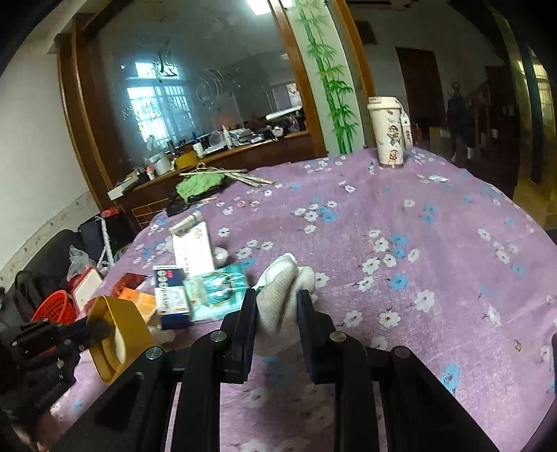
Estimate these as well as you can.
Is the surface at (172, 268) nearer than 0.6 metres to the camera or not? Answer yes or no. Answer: Yes
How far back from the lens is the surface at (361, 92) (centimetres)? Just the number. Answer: 68.0
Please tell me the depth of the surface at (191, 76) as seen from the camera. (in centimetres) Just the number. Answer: 76.1
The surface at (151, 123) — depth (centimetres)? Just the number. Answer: 93.3
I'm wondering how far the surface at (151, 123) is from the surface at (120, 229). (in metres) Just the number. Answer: 0.676
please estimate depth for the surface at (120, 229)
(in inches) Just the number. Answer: 43.0
